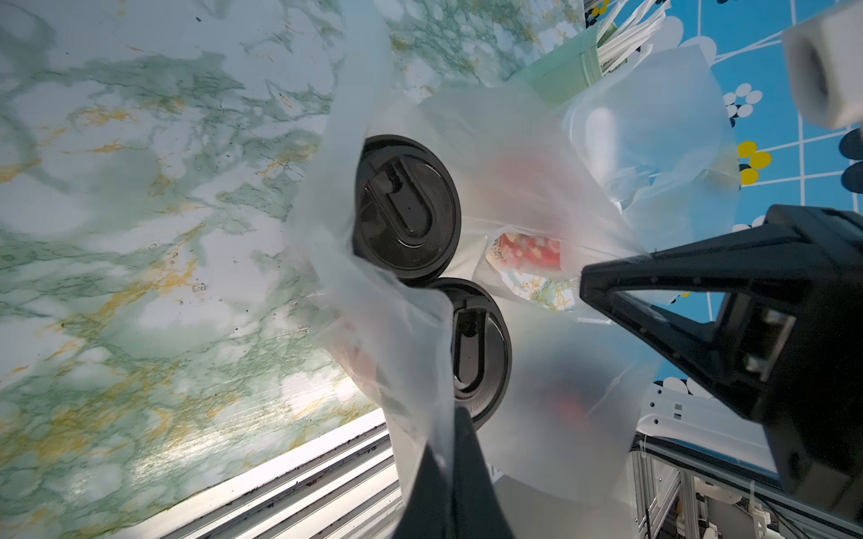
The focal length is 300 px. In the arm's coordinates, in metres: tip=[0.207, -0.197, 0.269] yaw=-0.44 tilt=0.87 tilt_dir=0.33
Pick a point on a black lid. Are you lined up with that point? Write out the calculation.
Black lid: pixel (481, 309)
Spot straight below the gripper: (273, 331)
Offset right in the picture: about 0.064 m
Offset up in the picture: about 0.028 m
Picture right, in the arm's axes = (cos(yaw), sin(yaw)) = (cos(-0.44), sin(-0.44)) = (0.905, -0.426)
Picture up, in the arm's axes = (-sin(yaw), cos(yaw)) = (0.426, 0.905)
Move = offset right * picture right + offset up * picture up = 0.064 * (0.905, -0.426) + 0.028 * (0.426, 0.905) = (0.070, -0.002) m
Goal = tip + move = (0.207, -0.197) + (0.070, -0.002) = (0.277, -0.199) m
Distance to move = sqrt(0.070^2 + (-0.002)^2) = 0.070 m
Lined up (within 0.02 m)? 0.070 >= 0.02, so no
